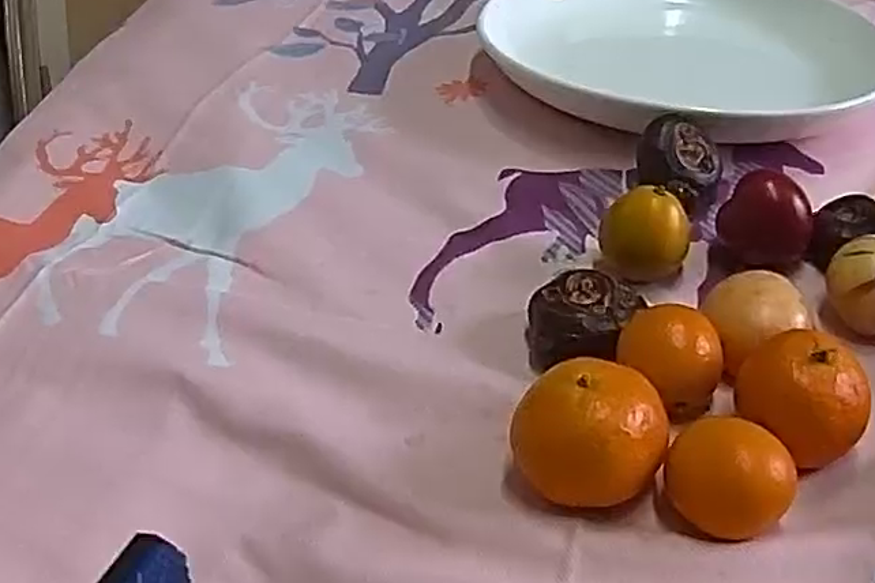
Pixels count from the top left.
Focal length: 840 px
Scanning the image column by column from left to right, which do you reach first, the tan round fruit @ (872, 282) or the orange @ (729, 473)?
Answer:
The orange.
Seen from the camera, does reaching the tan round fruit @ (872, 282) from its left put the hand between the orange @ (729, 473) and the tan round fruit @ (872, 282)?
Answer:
Yes.
